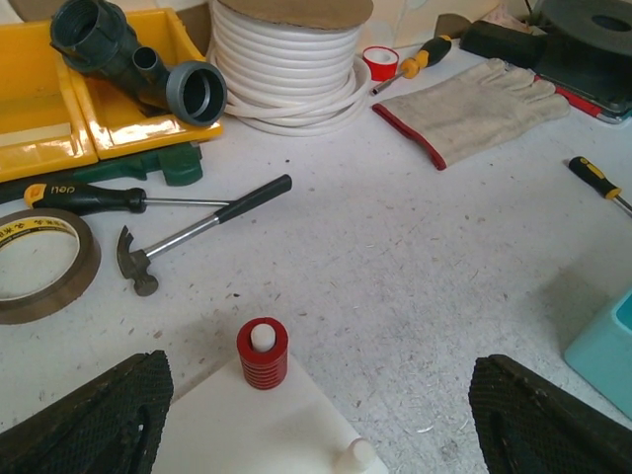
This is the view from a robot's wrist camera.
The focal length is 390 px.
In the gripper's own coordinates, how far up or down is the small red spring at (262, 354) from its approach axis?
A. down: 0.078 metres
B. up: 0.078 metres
A
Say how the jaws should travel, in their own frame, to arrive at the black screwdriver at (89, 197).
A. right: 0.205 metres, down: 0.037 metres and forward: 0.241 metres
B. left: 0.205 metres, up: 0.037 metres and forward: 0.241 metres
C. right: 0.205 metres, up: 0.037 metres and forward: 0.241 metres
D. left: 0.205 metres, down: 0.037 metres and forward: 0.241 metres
D
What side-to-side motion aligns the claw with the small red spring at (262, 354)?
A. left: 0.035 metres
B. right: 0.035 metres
A
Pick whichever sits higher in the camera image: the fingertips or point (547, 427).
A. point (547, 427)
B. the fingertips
B
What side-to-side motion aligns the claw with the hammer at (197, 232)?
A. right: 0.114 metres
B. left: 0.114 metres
B
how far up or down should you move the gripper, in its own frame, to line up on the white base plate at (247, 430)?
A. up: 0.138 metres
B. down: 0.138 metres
B
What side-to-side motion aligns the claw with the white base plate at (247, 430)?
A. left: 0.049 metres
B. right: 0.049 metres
A
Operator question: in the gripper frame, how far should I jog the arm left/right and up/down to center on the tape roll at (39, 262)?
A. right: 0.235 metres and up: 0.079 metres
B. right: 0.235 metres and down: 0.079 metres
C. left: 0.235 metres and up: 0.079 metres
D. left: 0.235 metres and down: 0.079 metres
D
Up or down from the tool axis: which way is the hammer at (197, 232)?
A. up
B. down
B
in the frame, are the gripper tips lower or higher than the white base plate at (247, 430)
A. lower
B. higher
B
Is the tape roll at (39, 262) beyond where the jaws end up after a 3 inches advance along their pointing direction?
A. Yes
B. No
A
